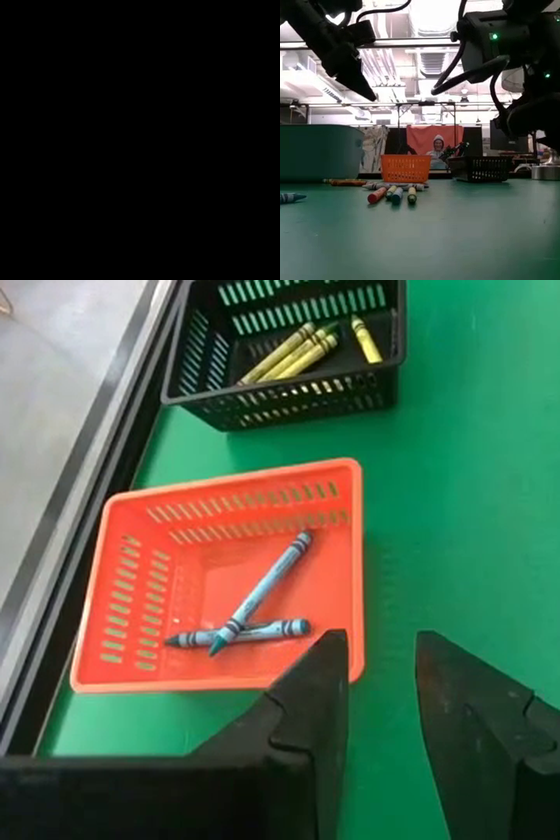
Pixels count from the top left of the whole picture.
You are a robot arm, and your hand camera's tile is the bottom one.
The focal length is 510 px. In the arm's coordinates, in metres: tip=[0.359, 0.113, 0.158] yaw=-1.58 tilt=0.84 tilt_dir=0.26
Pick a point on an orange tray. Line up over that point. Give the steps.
Orange tray: pixel (232, 576)
Where the gripper would land: (452, 737)
Offset right in the picture ≈ -0.124 m
Offset up in the picture ≈ 0.099 m
Picture right, in the arm's axes = (cos(yaw), sin(yaw)) = (cos(-1.58), sin(-1.58)) = (-0.009, -1.000)
Picture up, in the arm's axes = (-sin(yaw), cos(yaw)) = (1.000, -0.009)
Move = offset right · picture right + offset up · picture up = -0.124 · (-0.009, -1.000) + 0.099 · (1.000, -0.009) = (0.100, 0.123) m
Target = tip + move = (0.359, 0.113) + (0.100, 0.123) = (0.459, 0.236) m
Distance to move = √(0.100² + 0.123²) = 0.159 m
Lined up before the move (within 0.02 m)? 0.159 ≥ 0.02, so no
